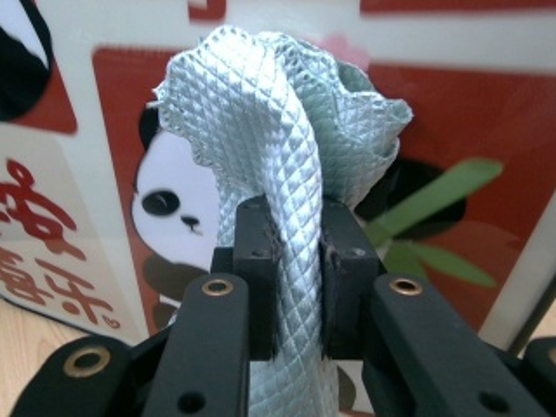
Input: For this image, is the board near (x=499, y=131) less than 1.4 inches away from the camera?
1: No
2: Yes
Output: 1
Input: I want to know how far the cloth near (x=282, y=131) is from the camera.
1: 4.8 inches
2: 3.2 inches
Output: 2
Input: Calculate the distance from the board near (x=499, y=131) to the cloth near (x=282, y=131).
1: 2.0 inches
2: 4.0 inches
Output: 1
Input: Is point (x=308, y=261) located more distant from the camera compared to point (x=226, y=383)?
1: No
2: Yes
Output: 2
Input: Kindly provide the distance between point (x=308, y=355) and point (x=322, y=68).
1: 2.4 inches
2: 1.4 inches
Output: 1
Input: distance from camera to point (x=308, y=355)?
1: 2.2 inches
2: 1.5 inches
3: 3.2 inches
4: 4.7 inches
Output: 3
Input: Distance of point (x=221, y=289) from camera < 4 inches?
1: No
2: Yes
Output: 2
Input: How much is the distance from point (x=440, y=87) to point (x=221, y=289)?
1: 5.6 inches
2: 2.6 inches
Output: 2
